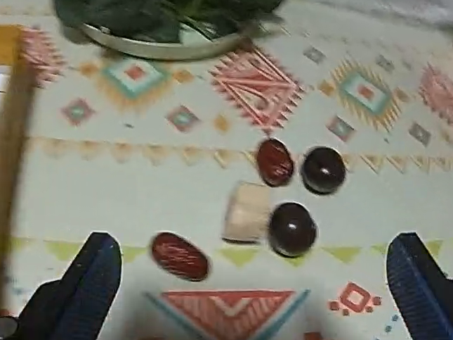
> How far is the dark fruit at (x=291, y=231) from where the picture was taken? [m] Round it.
0.22 m
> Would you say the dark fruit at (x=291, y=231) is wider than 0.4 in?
yep
